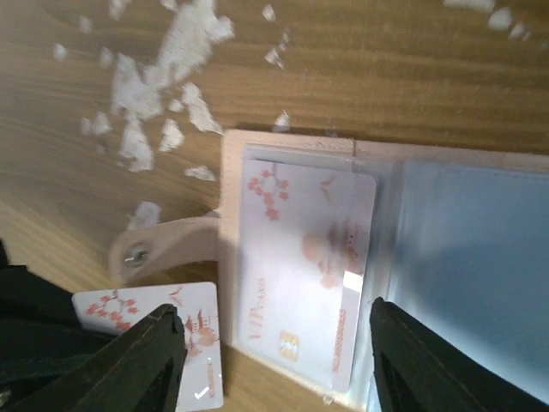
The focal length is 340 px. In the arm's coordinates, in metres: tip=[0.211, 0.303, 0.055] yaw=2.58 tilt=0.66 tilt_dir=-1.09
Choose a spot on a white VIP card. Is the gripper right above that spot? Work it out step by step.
White VIP card: at (305, 227)
Going straight down, the gripper lands at: (329, 284)
Offset right in the image ~ -0.011 m
Offset up in the image ~ 0.021 m
Image right, in the arm's axes = (cos(yaw), sin(yaw)) = (cos(2.58), sin(2.58)) = (-0.846, 0.533)
Image up, in the arm's axes = (-sin(yaw), cos(yaw)) = (-0.533, -0.846)
Move = offset right * image right + offset up * image up = -0.011 * (-0.846, 0.533) + 0.021 * (-0.533, -0.846) = (-0.002, -0.024) m
Target = tip + move = (0.211, 0.303) + (-0.002, -0.024) = (0.209, 0.279) m
Distance to move = sqrt((-0.002)**2 + (-0.024)**2) = 0.024 m
Lined up (within 0.02 m)? 0.024 >= 0.02, so no
